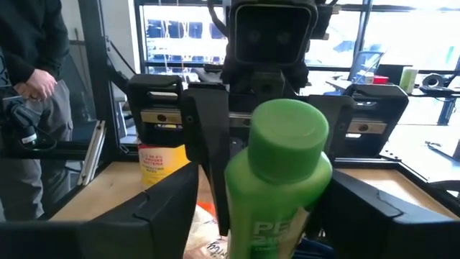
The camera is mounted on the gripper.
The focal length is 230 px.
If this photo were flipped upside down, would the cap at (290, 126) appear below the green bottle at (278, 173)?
Yes.
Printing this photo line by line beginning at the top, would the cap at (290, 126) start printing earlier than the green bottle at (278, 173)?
Yes.
